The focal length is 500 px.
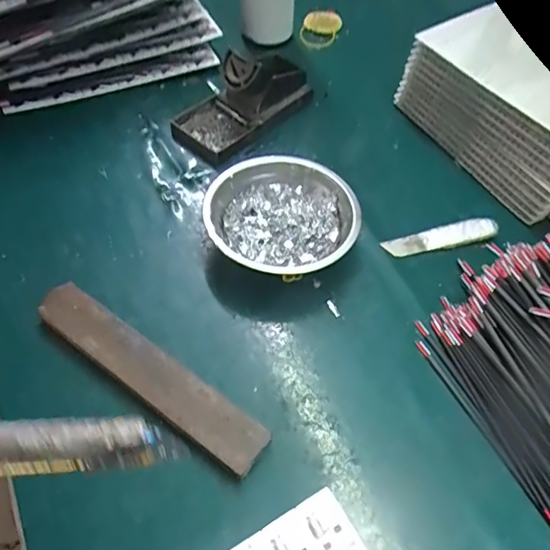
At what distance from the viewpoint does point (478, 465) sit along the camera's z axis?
1.144ft

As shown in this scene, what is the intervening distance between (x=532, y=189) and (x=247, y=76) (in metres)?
0.284

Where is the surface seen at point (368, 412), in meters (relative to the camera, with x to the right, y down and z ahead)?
(0.068, 0.101, 0.365)

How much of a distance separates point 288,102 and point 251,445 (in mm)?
355

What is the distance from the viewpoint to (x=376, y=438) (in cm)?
35.4

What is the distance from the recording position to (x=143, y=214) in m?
0.451

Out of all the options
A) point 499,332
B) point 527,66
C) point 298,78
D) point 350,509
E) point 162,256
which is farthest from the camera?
point 298,78

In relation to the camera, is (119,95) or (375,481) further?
(119,95)

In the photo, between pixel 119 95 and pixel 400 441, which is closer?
pixel 400 441

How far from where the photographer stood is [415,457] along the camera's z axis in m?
0.350

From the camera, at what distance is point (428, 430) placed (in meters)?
0.361

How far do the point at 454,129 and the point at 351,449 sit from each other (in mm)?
328

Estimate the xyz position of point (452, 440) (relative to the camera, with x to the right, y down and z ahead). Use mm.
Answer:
(127, 118, 358)

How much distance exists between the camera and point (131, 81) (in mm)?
554

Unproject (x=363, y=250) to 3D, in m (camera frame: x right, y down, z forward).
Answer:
(0.078, -0.022, 0.441)

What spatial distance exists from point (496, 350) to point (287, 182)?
8.82 inches

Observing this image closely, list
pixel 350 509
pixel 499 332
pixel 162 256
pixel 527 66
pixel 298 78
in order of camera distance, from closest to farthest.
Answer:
1. pixel 350 509
2. pixel 499 332
3. pixel 162 256
4. pixel 527 66
5. pixel 298 78

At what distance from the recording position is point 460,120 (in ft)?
1.594

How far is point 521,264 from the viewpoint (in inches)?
14.76

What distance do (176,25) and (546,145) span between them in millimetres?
403

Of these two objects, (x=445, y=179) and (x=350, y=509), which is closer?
(x=350, y=509)

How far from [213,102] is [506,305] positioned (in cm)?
35.3

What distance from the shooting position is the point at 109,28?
51.9cm
